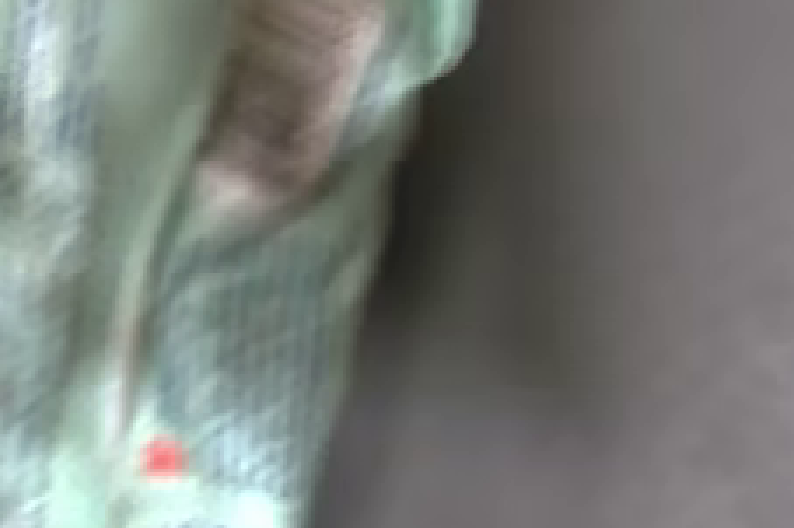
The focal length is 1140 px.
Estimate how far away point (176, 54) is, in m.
0.121
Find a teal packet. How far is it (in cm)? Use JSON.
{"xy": [131, 33], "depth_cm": 12.1}
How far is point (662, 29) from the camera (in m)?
0.156
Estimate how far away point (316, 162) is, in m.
0.126
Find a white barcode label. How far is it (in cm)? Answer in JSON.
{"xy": [309, 8], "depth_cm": 12.0}
